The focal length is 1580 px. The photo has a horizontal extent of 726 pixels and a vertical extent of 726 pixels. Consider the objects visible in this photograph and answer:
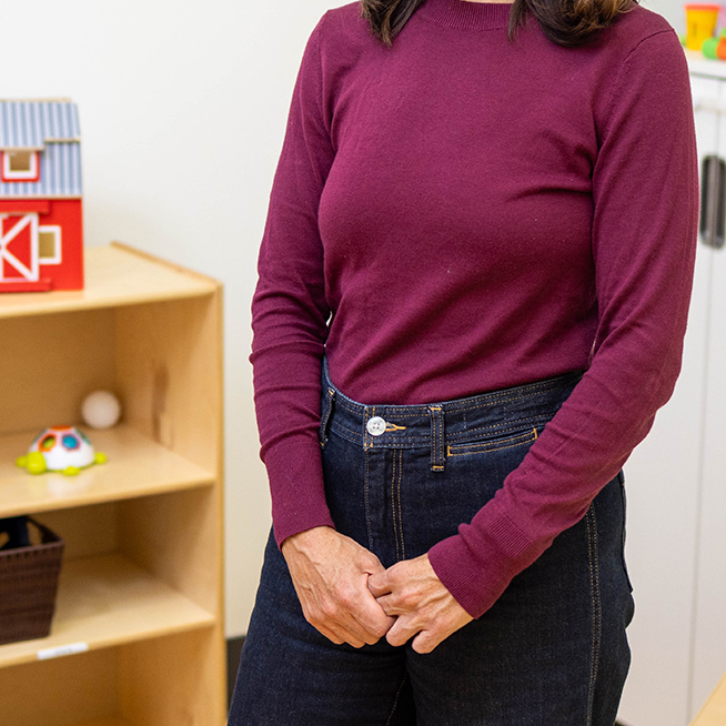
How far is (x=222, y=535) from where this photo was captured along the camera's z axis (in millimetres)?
2479

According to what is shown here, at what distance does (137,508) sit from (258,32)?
0.83m

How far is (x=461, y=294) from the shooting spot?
1353mm

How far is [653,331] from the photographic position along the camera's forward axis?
4.27 ft

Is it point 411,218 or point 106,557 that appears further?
point 106,557

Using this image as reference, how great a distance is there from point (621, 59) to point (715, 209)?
129cm

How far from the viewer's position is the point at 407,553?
1392mm

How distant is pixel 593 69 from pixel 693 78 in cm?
133

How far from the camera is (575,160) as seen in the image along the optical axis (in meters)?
1.32

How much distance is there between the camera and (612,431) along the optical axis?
1.31 metres

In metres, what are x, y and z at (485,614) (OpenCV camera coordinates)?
(0.11, 0.22, 1.37)

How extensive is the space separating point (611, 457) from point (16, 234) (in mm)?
1264

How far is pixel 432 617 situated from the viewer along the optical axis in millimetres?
1333

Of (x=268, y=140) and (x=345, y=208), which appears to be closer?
(x=345, y=208)

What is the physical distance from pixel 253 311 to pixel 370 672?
36 centimetres

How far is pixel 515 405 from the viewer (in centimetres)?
136

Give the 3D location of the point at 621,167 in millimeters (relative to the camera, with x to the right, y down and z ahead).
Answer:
(215, -163, 1301)

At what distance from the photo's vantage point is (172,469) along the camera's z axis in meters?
2.49

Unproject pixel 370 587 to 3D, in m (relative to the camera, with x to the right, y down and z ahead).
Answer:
(0.01, 0.19, 1.38)

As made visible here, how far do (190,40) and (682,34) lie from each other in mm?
909

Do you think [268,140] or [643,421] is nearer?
[643,421]
